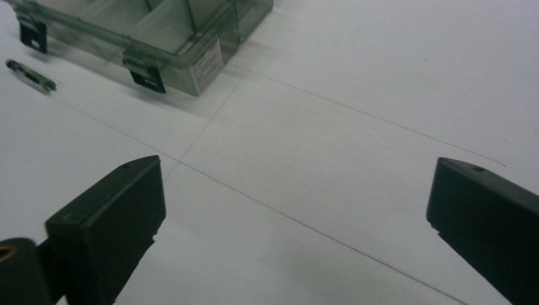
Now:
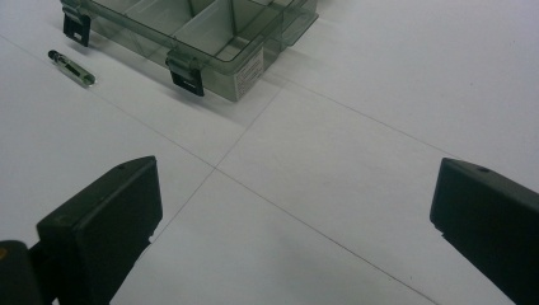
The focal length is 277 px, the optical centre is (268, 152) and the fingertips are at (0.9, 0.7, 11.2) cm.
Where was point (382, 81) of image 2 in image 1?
[340, 65]
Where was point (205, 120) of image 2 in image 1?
[168, 116]
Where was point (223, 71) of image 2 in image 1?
[178, 66]
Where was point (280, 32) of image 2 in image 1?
[235, 24]
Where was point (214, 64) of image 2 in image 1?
[170, 60]
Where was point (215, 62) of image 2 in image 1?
[169, 58]
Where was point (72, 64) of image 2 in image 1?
[31, 73]
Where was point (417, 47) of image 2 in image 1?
[373, 30]
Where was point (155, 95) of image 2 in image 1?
[117, 96]
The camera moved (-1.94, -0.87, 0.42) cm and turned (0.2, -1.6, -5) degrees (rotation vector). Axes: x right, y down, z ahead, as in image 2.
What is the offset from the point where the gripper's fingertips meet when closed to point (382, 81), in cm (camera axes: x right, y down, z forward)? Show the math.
Match in image 1: (340, 65)
Lens distortion: small
Without the rotation = (340, 65) rotated by (-0.2, 1.6, 5) degrees = (356, 72)
Shift in x = 356 - 382 = -26 px
Pixels from centre = 356 - 268 = 88 px
Depth = (focal length × move right - pixels from centre × move ahead) / shift = (277 × (-1.94) - 88 × 0.42) / (-26) = (-537.38 - 36.96) / (-26) = -574.34 / (-26) = 22.1 cm
Right of the camera = (x - centre x) × depth / focal length = (382 - 268) × 22.1 / 277 = 9.1 cm
Down from the camera = (y - centre y) × depth / focal length = (81 - 152) × 22.1 / 277 = -5.7 cm
Offset = (right, down, depth) - fingertips = (9.1, -5.7, 22.1) - (0.9, 0.7, 11.2) = (8.2, -6.4, 10.9) cm
If I closed now, would that point be between the fingertips? no
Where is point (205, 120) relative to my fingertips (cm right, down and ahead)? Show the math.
Match in image 1: (168, 116)
Lens distortion: small
Without the rotation = (168, 116) rotated by (-0.2, 1.6, 5) degrees = (180, 109)
Shift in x = 180 - 205 = -25 px
Pixels from centre = 180 - 268 = -88 px
Depth = (focal length × move right - pixels from centre × move ahead) / shift = (277 × (-1.94) - (-88) × 0.42) / (-25) = (-537.38 - (-36.96)) / (-25) = -500.42 / (-25) = 20.0 cm
Right of the camera = (x - centre x) × depth / focal length = (205 - 268) × 20.0 / 277 = -4.5 cm
Down from the camera = (y - centre y) × depth / focal length = (120 - 152) × 20.0 / 277 = -2.3 cm
Offset = (right, down, depth) - fingertips = (-4.5, -2.3, 20.0) - (0.9, 0.7, 11.2) = (-5.4, -3.0, 8.8) cm
If I closed now, would that point be between the fingertips? no
